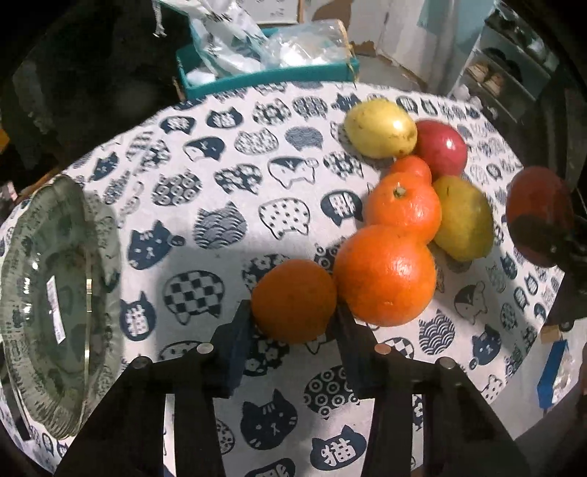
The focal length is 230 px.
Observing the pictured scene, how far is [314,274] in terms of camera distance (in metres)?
0.110

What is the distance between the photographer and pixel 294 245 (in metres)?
0.167

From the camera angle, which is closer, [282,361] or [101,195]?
[282,361]

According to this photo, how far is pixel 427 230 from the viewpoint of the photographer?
140 millimetres

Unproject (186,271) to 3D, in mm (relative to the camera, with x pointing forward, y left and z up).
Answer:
(138, 70, -16)

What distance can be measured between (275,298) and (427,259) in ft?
0.284

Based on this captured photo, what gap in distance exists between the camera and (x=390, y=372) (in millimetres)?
62

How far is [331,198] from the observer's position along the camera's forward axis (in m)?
0.189

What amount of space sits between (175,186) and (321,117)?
172 mm

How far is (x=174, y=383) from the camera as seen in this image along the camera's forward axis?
0.182 feet

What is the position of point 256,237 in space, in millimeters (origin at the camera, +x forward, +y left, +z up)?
(161, 25, 7)

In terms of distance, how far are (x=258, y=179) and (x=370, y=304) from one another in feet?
0.434

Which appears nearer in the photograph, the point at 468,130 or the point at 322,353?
the point at 322,353

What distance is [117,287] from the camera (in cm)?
13.0

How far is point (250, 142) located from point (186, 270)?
0.135m

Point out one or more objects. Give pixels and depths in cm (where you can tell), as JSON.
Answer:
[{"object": "small orange", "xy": [294, 301], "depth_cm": 10.0}, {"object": "glass plate", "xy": [48, 305]}]

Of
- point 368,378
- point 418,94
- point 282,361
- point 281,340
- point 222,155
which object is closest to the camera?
point 368,378

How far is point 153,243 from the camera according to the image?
14.0 centimetres
